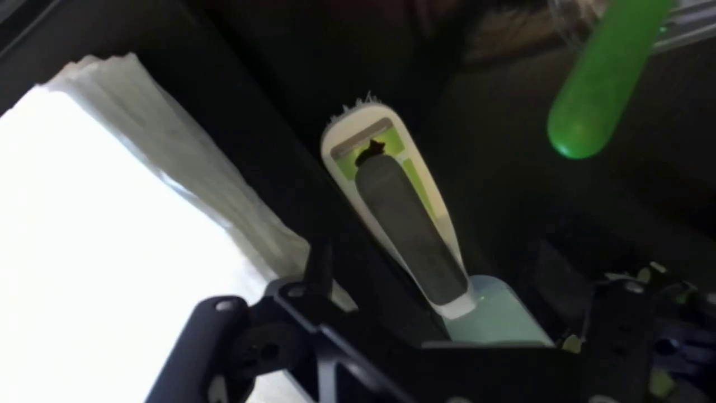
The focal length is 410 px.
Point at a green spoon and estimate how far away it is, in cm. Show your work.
Position in the image: (607, 84)
Edges: (578, 58), (635, 86)
Span in pixels = √((635 − 578)² + (86 − 58)²) = 64 px
True span ≈ 1.9 cm
Depth = focal length × true span / span in pixels = 410 × 1.9 / 64 = 12.2 cm
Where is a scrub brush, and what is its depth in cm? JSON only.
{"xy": [403, 218], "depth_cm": 17.1}
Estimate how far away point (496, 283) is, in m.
0.241
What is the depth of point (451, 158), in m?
0.217
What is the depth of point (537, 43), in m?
0.198
